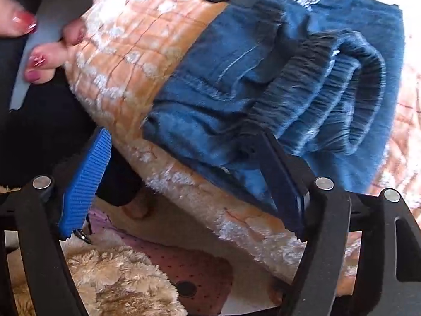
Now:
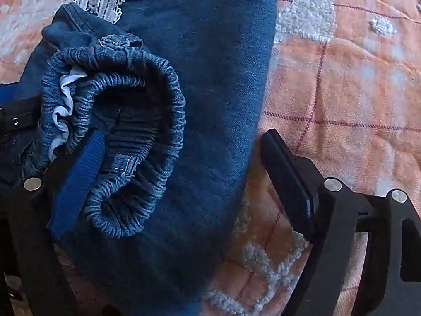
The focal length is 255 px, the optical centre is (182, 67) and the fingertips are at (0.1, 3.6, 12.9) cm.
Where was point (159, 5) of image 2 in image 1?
[339, 17]
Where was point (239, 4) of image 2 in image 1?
[392, 37]
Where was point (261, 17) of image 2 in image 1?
[402, 48]
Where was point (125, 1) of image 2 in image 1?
[315, 3]
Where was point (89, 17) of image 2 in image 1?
[291, 3]
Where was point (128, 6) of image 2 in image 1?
[315, 7]
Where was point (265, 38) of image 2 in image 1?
[403, 60]
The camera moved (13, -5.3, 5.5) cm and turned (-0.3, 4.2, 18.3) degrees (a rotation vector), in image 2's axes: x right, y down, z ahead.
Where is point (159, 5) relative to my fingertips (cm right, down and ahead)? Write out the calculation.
Match in image 1: (339, 17)
Lens distortion: too large to triangulate
Depth ≈ 16.5 cm
Right of the camera = (x − centre x) × depth / focal length = (159 − 182) × 16.5 / 255 = -1.5 cm
Down from the camera = (y − centre y) × depth / focal length = (5 − 67) × 16.5 / 255 = -4.0 cm
Offset = (right, down, depth) − fingertips = (-1.5, -4.0, 16.5) − (0.1, 3.6, 12.9) = (-1.6, -7.6, 3.6) cm
Between the fingers? no
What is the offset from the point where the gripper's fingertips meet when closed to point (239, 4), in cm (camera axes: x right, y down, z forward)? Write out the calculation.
Match in image 1: (392, 37)
Lens distortion: too large to triangulate
Depth ≈ 13.4 cm
Right of the camera = (x − centre x) × depth / focal length = (239 − 182) × 13.4 / 255 = 3.0 cm
Down from the camera = (y − centre y) × depth / focal length = (4 − 67) × 13.4 / 255 = -3.3 cm
Offset = (right, down, depth) − fingertips = (3.0, -3.3, 13.4) − (0.1, 3.6, 12.9) = (2.9, -6.9, 0.5) cm
Between the fingers? no
